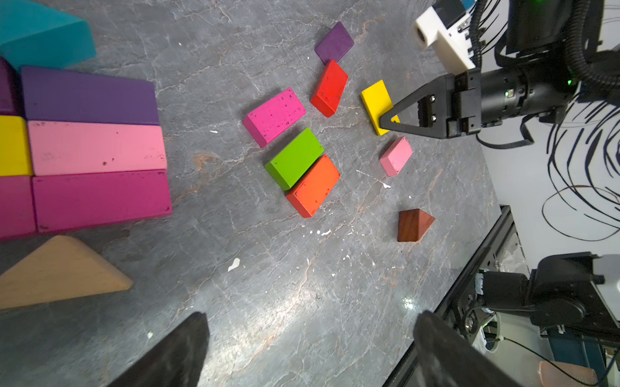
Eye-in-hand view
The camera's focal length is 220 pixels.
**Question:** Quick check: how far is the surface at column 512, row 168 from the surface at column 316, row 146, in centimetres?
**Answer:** 59.4 centimeters

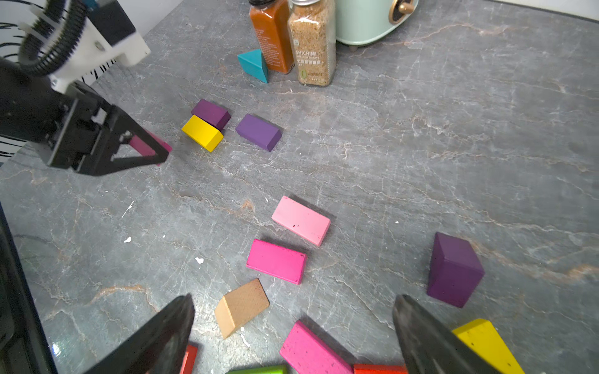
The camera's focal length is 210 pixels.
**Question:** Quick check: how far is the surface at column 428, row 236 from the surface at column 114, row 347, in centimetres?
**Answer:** 36.0 centimeters

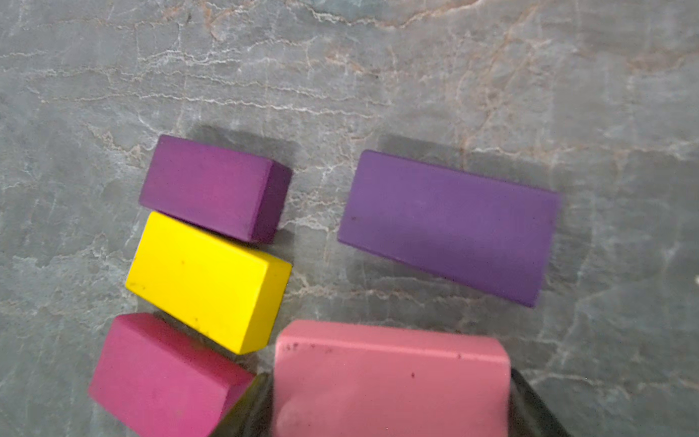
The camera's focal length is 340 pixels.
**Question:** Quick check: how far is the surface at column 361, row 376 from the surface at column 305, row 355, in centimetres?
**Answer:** 1.5 centimeters

